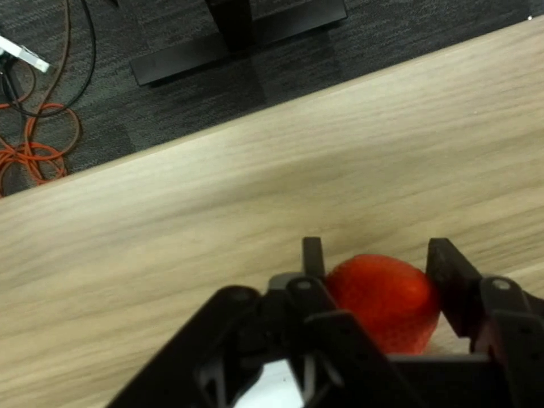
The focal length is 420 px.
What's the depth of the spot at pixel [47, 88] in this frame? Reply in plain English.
Its depth is about 49.2 in.
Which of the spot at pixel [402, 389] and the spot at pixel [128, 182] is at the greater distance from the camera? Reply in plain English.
It would be the spot at pixel [128, 182].
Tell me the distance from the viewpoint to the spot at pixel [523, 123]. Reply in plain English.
Somewhere near 8.1 in.
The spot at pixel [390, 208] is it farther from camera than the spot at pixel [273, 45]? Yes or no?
no
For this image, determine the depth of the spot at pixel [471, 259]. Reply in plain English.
It's 8.6 in away.
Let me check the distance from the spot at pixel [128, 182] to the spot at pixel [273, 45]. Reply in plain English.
Best guess: 43.2 in.
